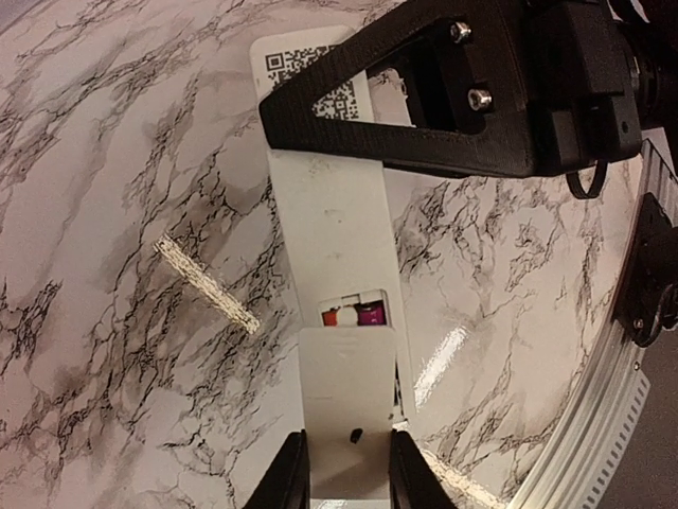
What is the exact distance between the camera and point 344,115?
0.103 metres

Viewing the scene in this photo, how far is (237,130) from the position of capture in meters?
0.250

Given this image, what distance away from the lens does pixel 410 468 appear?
0.071 meters

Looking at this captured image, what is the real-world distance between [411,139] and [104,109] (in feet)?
0.887

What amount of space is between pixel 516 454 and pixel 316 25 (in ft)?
1.381

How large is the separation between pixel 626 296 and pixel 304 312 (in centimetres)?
36.0

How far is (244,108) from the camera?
255mm

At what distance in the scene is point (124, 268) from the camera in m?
0.212

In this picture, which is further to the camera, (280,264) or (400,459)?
(280,264)

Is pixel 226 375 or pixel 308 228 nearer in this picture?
pixel 308 228

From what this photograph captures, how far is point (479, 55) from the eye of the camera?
8.4 centimetres

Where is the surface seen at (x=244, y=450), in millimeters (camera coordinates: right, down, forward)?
(-66, 122, 205)

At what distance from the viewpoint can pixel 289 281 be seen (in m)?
0.236

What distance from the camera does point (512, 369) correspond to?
25.8 cm

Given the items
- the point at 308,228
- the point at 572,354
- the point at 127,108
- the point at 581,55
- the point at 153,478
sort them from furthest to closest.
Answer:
the point at 572,354, the point at 127,108, the point at 153,478, the point at 308,228, the point at 581,55

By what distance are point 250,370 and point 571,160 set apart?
0.680ft

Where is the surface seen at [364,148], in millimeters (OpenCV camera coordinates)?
(6, -33, 100)

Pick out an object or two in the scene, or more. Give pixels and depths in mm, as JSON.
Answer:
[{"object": "battery cover", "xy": [346, 398], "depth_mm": 88}, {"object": "remote control", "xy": [328, 233], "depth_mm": 111}]
